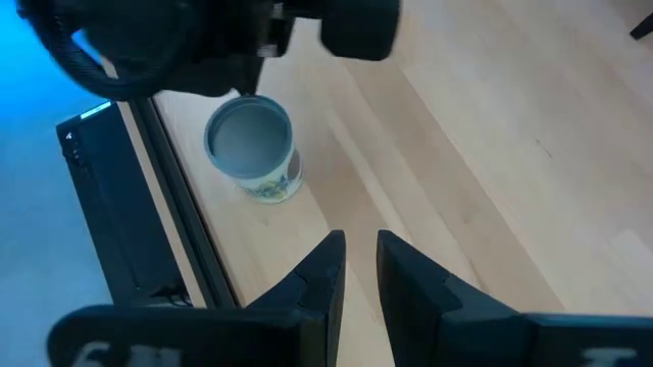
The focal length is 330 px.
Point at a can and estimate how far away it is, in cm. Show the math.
Pixel: (248, 133)
Opposite edges: (212, 162), (292, 140)
Apparent span = sqrt((292 - 212)^2 + (162 - 140)^2) = 83 px
Real span ≈ 5.7 cm
Depth = focal length * real span / apparent span = 330 * 5.7 / 83 = 22.7 cm
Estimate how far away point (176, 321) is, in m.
0.035
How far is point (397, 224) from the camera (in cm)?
30.0
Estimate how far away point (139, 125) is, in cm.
32.4
